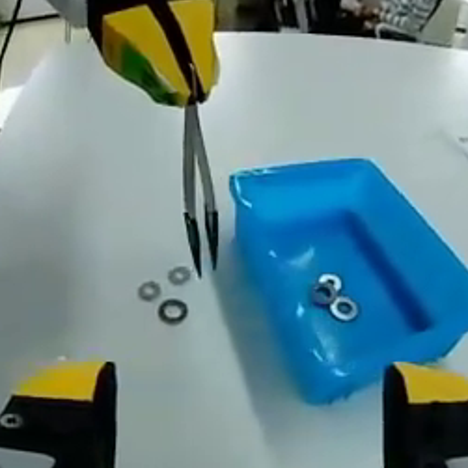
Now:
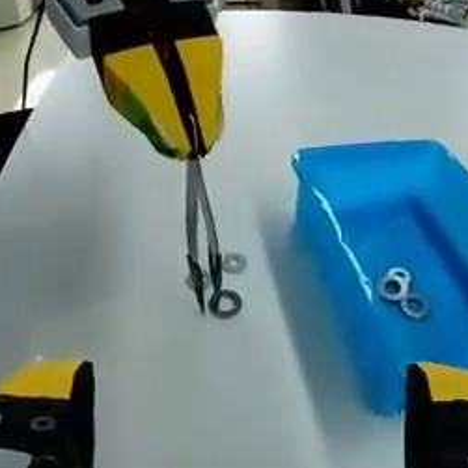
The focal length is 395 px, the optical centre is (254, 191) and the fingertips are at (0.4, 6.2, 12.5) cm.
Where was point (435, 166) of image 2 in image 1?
[365, 182]
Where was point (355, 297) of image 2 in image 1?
[289, 303]
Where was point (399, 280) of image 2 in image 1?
[330, 286]
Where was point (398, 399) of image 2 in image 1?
[325, 391]
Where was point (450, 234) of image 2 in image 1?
[379, 243]
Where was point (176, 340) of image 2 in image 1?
[133, 346]
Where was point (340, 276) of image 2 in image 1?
[275, 285]
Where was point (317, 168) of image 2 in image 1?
[254, 189]
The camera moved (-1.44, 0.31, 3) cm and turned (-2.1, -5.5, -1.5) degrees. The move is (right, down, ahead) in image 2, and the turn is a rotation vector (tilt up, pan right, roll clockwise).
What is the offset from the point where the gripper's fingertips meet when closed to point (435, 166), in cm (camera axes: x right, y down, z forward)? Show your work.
In image 1: (365, 182)
Lens distortion: too large to triangulate
Estimated depth ≈ 27.7 cm
Right of the camera ≈ 13.7 cm
Down from the camera ≈ -1.8 cm
Offset = (right, down, depth) - fingertips = (13.7, -1.8, 27.7) - (0.4, 6.2, 12.5) = (13.3, -8.0, 15.2) cm
If I closed now, would that point be between the fingertips? no
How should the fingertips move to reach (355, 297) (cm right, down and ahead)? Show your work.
In image 1: (289, 303)
Lens distortion: too large to triangulate
Estimated depth ≈ 19.0 cm
Right of the camera ≈ 5.1 cm
Down from the camera ≈ 5.4 cm
Offset = (right, down, depth) - fingertips = (5.1, 5.4, 19.0) - (0.4, 6.2, 12.5) = (4.7, -0.8, 6.5) cm
If I closed now, would that point be between the fingertips? no
